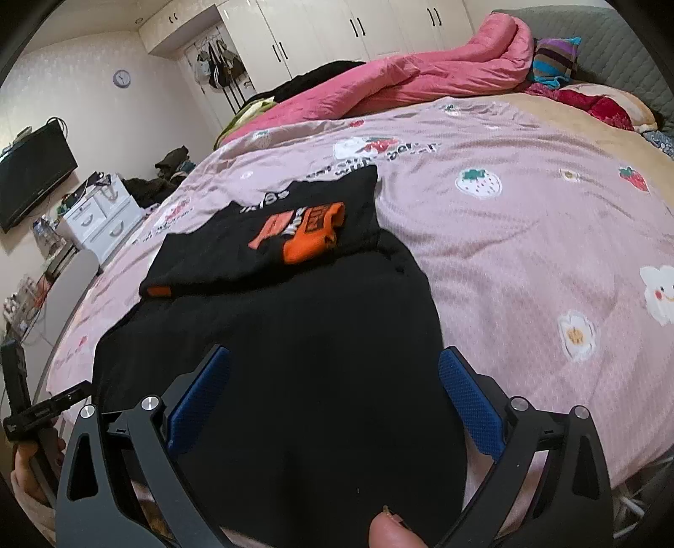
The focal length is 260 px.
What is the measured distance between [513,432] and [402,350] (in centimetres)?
9.1

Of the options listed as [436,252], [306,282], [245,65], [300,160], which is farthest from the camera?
[245,65]

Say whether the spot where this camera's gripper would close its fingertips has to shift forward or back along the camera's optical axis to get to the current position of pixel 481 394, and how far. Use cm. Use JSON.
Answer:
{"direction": "back", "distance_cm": 5.7}

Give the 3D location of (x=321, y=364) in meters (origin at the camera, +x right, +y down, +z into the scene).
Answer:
(-0.009, 0.055, 0.157)

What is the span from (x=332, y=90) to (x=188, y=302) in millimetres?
845

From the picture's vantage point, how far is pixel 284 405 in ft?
0.483

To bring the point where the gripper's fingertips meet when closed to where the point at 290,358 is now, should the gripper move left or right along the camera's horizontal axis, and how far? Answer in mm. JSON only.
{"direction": "left", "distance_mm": 31}

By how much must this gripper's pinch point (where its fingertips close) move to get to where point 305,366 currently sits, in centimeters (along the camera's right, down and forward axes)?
(-2.1, 2.1, 3.1)

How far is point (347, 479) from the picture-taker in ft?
0.349

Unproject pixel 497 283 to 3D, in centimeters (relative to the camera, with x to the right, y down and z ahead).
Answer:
(10.4, 0.4, 14.2)

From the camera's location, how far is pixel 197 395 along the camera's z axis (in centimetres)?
7.6

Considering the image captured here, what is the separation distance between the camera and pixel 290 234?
290 mm

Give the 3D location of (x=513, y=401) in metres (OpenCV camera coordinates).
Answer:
(0.059, 0.041, 0.063)

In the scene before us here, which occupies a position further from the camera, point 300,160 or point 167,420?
point 300,160

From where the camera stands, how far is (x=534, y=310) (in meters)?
0.121

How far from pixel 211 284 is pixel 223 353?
0.194 m

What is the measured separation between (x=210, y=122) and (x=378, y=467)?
3.850 meters

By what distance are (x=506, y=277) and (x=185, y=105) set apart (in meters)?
3.627

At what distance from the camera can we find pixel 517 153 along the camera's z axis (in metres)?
0.286

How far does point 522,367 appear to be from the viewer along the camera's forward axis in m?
0.107

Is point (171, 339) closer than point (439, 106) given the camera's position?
Yes

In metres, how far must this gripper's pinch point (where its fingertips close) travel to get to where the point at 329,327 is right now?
0.043

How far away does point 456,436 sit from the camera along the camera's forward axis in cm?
9.7

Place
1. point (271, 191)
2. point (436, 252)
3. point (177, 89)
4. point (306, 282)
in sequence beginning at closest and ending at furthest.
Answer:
point (436, 252) < point (306, 282) < point (271, 191) < point (177, 89)

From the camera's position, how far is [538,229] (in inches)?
7.37

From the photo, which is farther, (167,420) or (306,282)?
(306,282)

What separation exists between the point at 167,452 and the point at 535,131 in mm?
628
